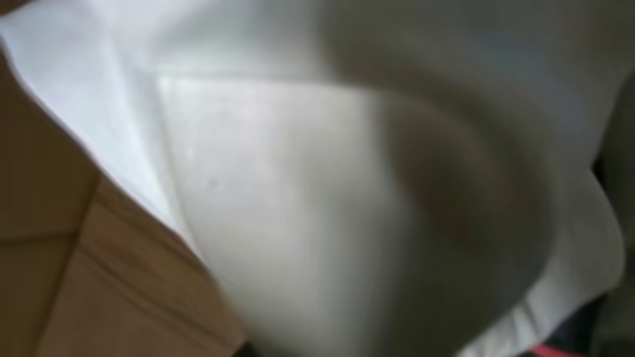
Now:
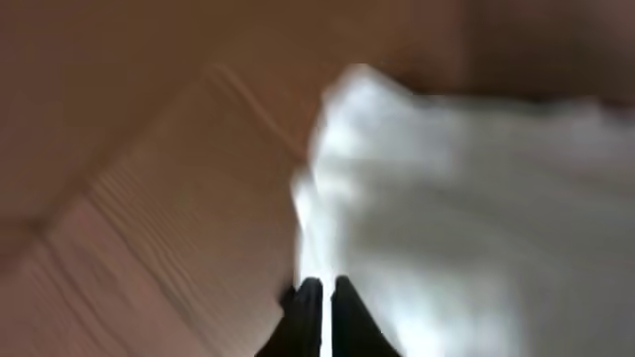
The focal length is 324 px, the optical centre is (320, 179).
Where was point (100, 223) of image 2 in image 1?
[114, 219]
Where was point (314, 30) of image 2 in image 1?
out of view
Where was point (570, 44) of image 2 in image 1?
out of view
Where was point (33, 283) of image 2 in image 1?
[84, 281]
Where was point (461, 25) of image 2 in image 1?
out of view
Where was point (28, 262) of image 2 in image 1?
[75, 267]
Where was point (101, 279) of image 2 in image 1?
[130, 262]
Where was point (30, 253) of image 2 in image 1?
[74, 260]
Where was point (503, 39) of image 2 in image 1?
out of view
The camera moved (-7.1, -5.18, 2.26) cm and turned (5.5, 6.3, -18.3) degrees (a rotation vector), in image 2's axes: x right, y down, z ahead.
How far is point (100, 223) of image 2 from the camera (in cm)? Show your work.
In image 1: (114, 219)
Lens distortion: small
With the camera's turn undone = (114, 219) rotated by (-5.5, -6.3, 18.3) degrees = (51, 176)
Parallax in x = 51 - 100 = -49 px
Pixels from centre = 51 - 320 = -269 px
Depth = (focal length × move right - pixels from centre × move ahead) / parallax = (324 × (-7.1) - (-269) × 2.26) / (-49) = (-2300.4 - (-607.94)) / (-49) = -1692.46 / (-49) = 34.5 cm
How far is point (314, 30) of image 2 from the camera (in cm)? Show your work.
In image 1: out of view, so can't triangulate
Depth by eye ≈ 34.7 cm
